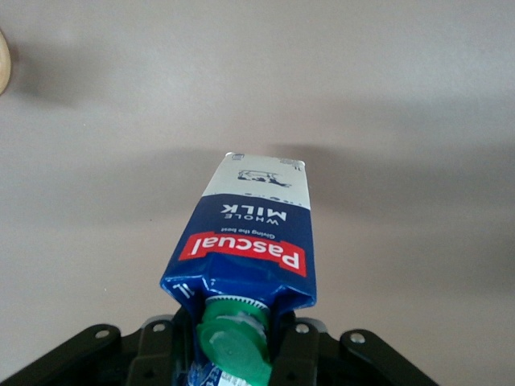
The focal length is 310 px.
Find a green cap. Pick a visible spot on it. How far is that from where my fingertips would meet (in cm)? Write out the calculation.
Where the fingertips would meet: pixel (240, 314), depth: about 16.4 cm
Green cap: pixel (233, 345), depth: about 11.5 cm
Forward = object depth - fingertip depth = 11.5 - 16.4 = -4.9 cm
Right of the fingertips: about 0.1 cm
Down from the fingertips: about -0.7 cm
Total distance = sqrt(forward^2 + right^2 + down^2) = sqrt((-4.9)^2 + 0.1^2 + (-0.7)^2) = 5.0 cm
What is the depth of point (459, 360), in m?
0.515
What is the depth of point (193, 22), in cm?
38.0
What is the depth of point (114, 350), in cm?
10.7
